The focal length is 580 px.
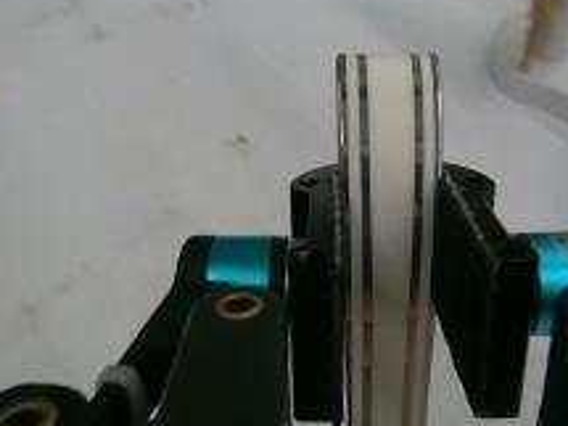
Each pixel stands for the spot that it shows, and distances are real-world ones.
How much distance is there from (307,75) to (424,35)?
0.069 meters

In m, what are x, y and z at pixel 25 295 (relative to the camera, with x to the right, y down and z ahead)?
(-0.108, 0.034, 0.251)

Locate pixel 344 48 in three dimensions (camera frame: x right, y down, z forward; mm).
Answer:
(34, -90, 309)

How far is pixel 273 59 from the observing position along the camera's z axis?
31.1 centimetres

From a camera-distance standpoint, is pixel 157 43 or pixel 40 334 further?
pixel 157 43

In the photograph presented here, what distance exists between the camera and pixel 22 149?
0.298 meters

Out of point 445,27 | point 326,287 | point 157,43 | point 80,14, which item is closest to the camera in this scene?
point 326,287

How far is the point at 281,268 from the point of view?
0.274 feet

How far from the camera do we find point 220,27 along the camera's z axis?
1.084ft

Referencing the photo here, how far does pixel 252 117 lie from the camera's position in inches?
11.39

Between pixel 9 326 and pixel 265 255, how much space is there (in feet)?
0.646

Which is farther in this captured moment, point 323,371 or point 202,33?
point 202,33

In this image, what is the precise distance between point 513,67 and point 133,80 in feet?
0.651

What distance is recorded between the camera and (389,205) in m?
0.094

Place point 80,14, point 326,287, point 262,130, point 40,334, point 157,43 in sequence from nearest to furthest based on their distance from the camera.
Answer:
point 326,287
point 40,334
point 262,130
point 157,43
point 80,14

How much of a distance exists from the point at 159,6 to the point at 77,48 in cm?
5.4

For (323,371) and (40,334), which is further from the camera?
(40,334)

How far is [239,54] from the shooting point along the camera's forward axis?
1.038 feet

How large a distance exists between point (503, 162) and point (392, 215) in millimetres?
182

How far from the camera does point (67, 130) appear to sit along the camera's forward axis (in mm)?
301

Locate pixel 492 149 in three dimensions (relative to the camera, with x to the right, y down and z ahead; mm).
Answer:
(98, -30, 261)

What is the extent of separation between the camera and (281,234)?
0.251 meters

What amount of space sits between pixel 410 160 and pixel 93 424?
0.060 metres
